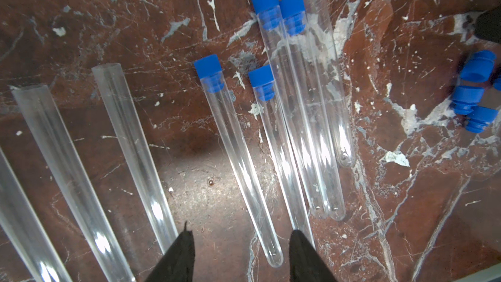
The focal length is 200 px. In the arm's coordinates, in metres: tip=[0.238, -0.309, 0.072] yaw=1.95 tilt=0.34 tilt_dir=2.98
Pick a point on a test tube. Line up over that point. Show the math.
Test tube: pixel (35, 103)
Where the gripper would land: (226, 183)
Error right in the image ≈ -0.114 m
Error up in the image ≈ 0.059 m
Image right, in the arm's axes = (cos(yaw), sin(yaw)) = (cos(1.95), sin(1.95)) = (-0.370, 0.929)
Image up, in the arm's axes = (-sin(yaw), cos(yaw)) = (-0.929, -0.370)
Move = error right × image right + error up × image up = -0.114 × (-0.370, 0.929) + 0.059 × (-0.929, -0.370) = (-0.013, -0.128) m
Goal = tip + move = (0.238, -0.309) + (-0.013, -0.128) = (0.225, -0.437) m
Length of the move = √((-0.013)² + (-0.128)²) = 0.129 m
Lined up to begin with (within 0.02 m)? 0.129 ≥ 0.02, so no
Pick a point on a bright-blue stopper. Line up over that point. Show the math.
Bright-blue stopper: pixel (477, 117)
Where the gripper would land: (226, 183)
Error right in the image ≈ 0.206 m
Error up in the image ≈ 0.045 m
Image right, in the arm's axes = (cos(yaw), sin(yaw)) = (cos(1.95), sin(1.95)) = (-0.370, 0.929)
Image up, in the arm's axes = (-sin(yaw), cos(yaw)) = (-0.929, -0.370)
Move = error right × image right + error up × image up = 0.206 × (-0.370, 0.929) + 0.045 × (-0.929, -0.370) = (-0.118, 0.175) m
Goal = tip + move = (0.238, -0.309) + (-0.118, 0.175) = (0.120, -0.134) m
Length of the move = √((-0.118)² + 0.175²) = 0.211 m
Lined up to begin with (within 0.02 m)? 0.211 ≥ 0.02, so no
